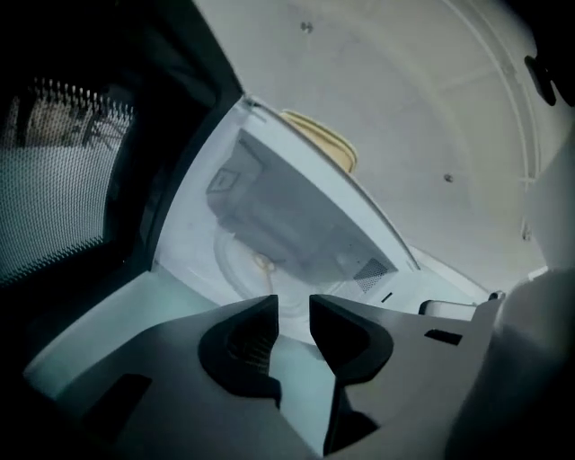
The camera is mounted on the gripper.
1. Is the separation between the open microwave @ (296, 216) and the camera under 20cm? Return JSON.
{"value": false}
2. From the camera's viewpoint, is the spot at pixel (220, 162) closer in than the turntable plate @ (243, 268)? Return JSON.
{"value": true}
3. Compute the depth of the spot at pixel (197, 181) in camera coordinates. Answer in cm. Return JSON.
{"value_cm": 11.9}
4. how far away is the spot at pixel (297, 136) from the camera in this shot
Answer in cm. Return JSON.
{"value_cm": 11.1}
